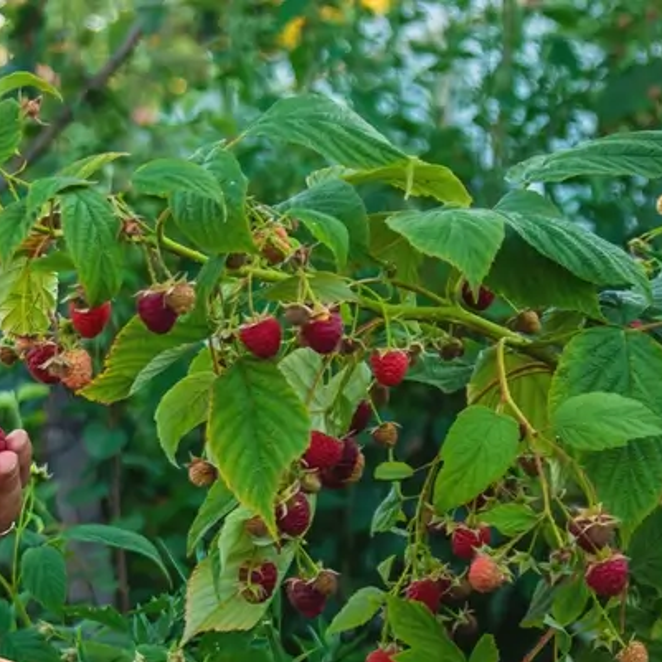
distance from camera to the green leaf @ [638, 383]? Give it in centimeters. Digits only.
123

